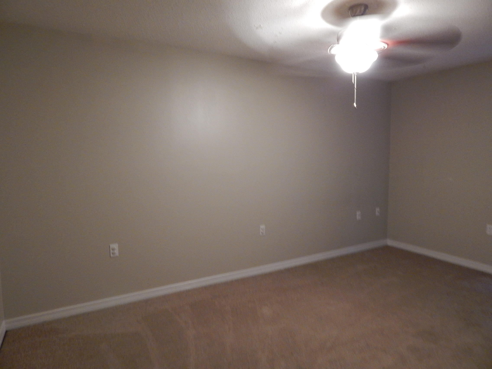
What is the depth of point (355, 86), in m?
2.362
